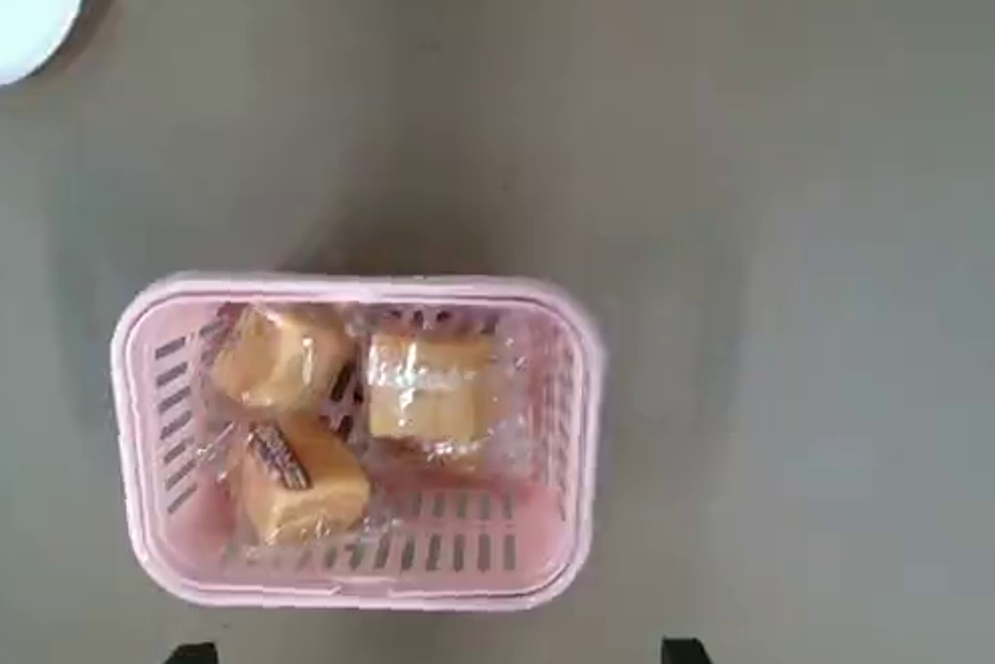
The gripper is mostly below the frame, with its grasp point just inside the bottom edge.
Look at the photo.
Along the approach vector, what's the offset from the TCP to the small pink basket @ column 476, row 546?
36.6 centimeters in the pointing direction.
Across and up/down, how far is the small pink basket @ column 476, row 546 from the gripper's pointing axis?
Shift 0.2 centimeters left and 10.6 centimeters down.
